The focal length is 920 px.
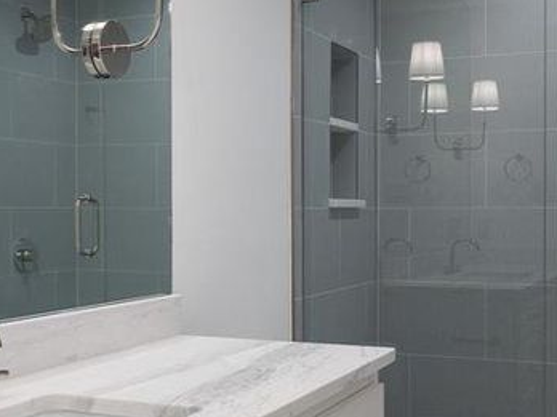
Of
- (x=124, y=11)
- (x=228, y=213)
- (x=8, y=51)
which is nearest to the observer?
(x=8, y=51)

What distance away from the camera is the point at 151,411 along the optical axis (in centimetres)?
138

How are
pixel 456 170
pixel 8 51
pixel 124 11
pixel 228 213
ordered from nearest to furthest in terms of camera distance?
1. pixel 8 51
2. pixel 124 11
3. pixel 228 213
4. pixel 456 170

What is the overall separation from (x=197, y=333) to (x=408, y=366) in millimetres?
999

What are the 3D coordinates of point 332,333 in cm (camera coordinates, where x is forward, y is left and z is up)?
(300, -17, -41)

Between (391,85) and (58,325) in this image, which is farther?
(391,85)

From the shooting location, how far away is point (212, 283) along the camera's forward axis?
239cm

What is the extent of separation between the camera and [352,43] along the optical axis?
3.05m

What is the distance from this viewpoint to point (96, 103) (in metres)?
1.92

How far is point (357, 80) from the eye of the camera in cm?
306

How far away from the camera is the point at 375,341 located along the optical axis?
3093 mm

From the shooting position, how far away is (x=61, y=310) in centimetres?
178

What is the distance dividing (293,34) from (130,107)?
3.34ft

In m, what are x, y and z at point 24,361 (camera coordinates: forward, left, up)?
(1.63, 0.46, -0.28)

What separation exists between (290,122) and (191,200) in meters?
0.68

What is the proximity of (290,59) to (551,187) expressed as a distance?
2.95ft

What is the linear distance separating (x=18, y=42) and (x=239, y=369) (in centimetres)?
73

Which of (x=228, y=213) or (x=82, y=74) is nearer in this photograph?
(x=82, y=74)

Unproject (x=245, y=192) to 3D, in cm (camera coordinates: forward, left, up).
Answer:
(259, 10, 4)

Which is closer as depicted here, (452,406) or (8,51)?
(8,51)

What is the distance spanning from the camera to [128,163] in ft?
6.63

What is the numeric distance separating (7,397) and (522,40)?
6.85ft

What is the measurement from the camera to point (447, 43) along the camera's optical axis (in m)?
2.99
